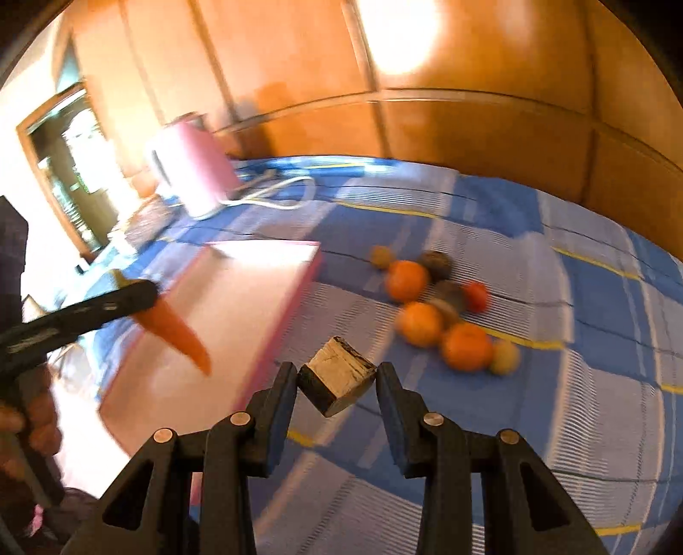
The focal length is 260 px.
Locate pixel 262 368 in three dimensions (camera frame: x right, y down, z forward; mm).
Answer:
(-68, 78, 210)

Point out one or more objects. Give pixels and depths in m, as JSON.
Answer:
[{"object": "blue cloth", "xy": [556, 265], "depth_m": 0.219}, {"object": "cut wedge", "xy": [337, 381], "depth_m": 0.106}]

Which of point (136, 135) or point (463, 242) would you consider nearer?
point (463, 242)

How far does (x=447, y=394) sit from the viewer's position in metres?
0.177

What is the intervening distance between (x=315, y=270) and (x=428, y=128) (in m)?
0.325

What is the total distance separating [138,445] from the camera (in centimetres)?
17.0

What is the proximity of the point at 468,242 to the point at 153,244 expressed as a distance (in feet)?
2.204

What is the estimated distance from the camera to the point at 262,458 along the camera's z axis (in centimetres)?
6.0

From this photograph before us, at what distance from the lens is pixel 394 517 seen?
11.6cm

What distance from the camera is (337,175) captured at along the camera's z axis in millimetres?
492

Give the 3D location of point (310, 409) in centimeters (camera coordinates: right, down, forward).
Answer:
(-2.4, 10.4, 18.9)

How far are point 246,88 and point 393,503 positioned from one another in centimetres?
73.0

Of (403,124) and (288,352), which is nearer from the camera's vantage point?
(288,352)

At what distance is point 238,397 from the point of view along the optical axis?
17.7cm

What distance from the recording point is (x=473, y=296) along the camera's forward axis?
0.702ft

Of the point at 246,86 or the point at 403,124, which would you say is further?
the point at 246,86

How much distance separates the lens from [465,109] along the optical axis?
1.085 feet

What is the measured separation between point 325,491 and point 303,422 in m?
0.059
